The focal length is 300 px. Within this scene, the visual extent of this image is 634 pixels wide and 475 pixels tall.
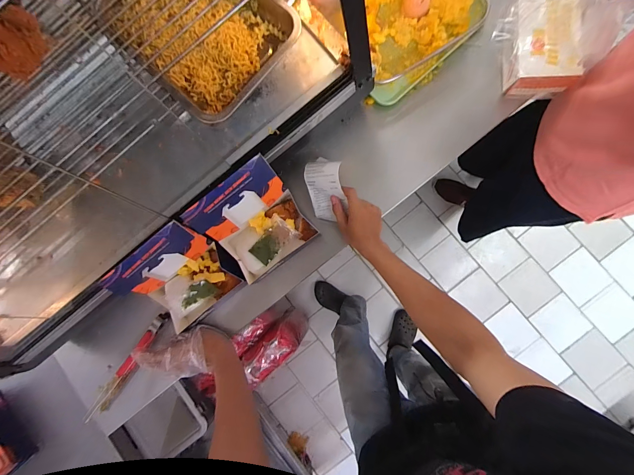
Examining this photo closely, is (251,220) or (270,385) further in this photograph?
(270,385)

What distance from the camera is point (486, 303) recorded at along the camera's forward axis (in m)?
1.424

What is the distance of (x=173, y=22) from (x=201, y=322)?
0.559m

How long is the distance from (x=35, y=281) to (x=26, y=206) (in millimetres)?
169

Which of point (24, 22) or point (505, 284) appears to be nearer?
point (24, 22)

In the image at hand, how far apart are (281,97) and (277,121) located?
0.044m

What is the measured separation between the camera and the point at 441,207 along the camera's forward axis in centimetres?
146.7

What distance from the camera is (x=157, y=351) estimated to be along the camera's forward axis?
0.623 metres

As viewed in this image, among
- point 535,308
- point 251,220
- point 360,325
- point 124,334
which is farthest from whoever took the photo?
point 535,308

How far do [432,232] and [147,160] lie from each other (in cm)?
127.6

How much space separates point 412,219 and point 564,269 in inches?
29.41

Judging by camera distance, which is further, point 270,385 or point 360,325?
point 270,385

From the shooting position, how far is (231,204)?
1.791ft

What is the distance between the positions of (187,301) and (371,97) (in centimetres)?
58.8

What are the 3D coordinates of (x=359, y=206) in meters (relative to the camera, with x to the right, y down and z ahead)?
(0.082, -0.061, 0.579)

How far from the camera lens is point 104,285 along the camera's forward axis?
0.543m

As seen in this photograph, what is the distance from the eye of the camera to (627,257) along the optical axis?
1388 mm

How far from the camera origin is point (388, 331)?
1.478m

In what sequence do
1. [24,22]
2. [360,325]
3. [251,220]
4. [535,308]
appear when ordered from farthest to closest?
[535,308], [360,325], [251,220], [24,22]

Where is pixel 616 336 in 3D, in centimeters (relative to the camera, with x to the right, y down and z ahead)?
(139.4, 46.2, 139.0)

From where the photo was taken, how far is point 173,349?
2.007 feet

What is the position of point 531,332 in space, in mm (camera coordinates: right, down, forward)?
(1018, 450, 1419)

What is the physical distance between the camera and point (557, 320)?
1410 mm
